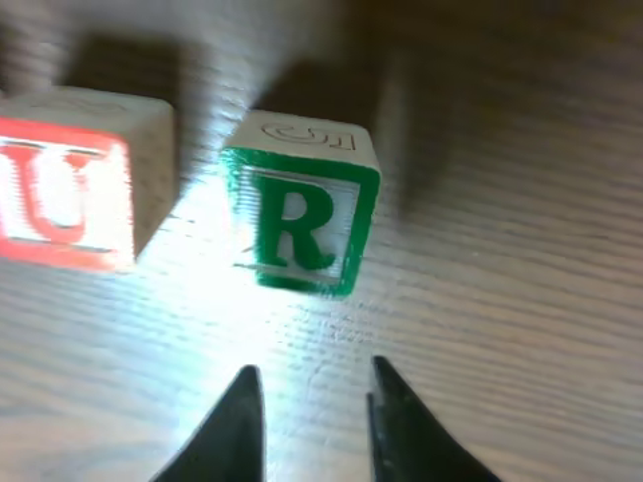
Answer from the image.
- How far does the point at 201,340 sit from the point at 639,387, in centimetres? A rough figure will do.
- Approx. 14 centimetres
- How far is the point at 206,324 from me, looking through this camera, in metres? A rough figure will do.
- Approx. 0.13 metres
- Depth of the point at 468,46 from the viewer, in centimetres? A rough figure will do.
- Approx. 10 centimetres
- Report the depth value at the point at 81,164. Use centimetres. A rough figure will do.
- Approx. 8 centimetres
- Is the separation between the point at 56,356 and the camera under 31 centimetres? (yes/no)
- Yes
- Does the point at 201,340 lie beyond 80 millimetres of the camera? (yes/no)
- Yes
